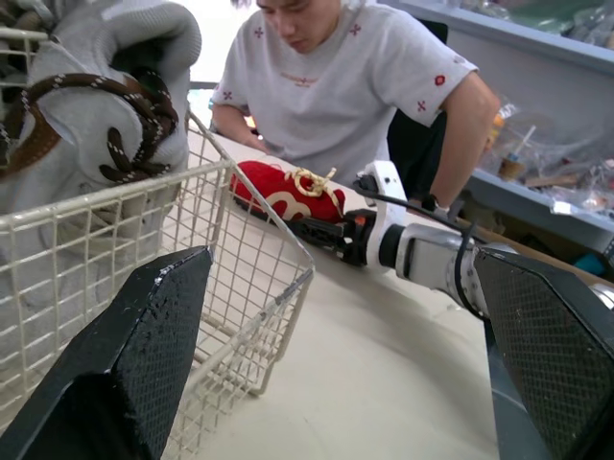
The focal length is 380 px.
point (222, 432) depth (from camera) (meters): 0.230
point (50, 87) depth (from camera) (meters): 0.131
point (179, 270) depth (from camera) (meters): 0.078
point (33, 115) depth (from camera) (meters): 0.136
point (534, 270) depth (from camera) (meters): 0.077
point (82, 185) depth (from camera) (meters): 0.145
